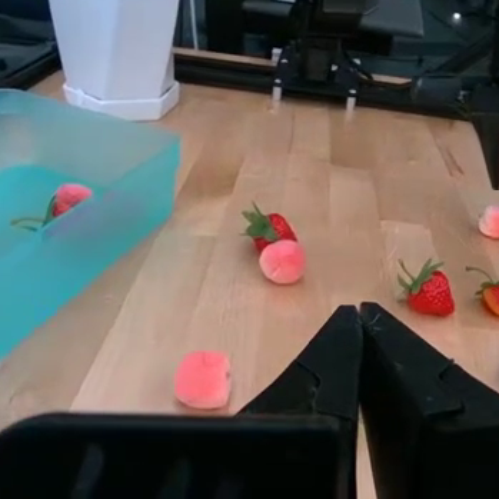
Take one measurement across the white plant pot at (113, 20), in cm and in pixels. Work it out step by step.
True size ≈ 11.8 cm
Edge pixels: (59, 51), (171, 53)
Apparent size = √((171 - 59)² + (53 - 51)²) = 112 px
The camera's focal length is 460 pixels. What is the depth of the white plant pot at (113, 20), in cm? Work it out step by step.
Distance from the camera = focal length · true size / apparent size = 460 · 11.8 / 112 = 48.5 cm
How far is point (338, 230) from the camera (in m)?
0.416
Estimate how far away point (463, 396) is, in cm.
6.3
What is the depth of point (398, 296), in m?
0.353
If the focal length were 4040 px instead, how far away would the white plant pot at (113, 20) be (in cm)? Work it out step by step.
Distance from the camera = focal length · true size / apparent size = 4040 · 11.8 / 112 = 425.6 cm
